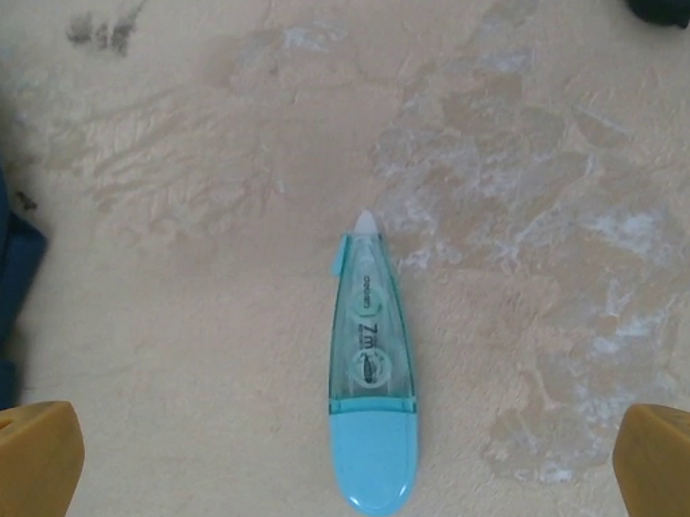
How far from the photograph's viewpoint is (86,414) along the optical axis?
0.631 ft

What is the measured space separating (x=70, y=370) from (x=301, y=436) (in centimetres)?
8.9

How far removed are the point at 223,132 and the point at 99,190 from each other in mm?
53

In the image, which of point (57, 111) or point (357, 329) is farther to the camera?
point (57, 111)

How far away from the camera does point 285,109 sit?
7.69 inches

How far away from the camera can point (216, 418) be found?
0.185 meters

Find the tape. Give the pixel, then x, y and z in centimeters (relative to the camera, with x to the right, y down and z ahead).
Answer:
[372, 369], at (0.8, 3.4, 16.3)

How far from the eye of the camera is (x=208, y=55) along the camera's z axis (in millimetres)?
202

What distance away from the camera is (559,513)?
0.547 feet

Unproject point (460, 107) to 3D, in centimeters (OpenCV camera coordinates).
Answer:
(4.1, -5.4, 18.6)

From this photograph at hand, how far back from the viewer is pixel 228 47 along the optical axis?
0.202 m

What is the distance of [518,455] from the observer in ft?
0.559

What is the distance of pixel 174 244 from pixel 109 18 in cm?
10.0

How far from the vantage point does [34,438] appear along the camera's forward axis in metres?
0.083

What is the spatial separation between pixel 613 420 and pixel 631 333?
1.10 inches

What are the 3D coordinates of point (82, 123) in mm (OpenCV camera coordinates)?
(-104, -54, 207)
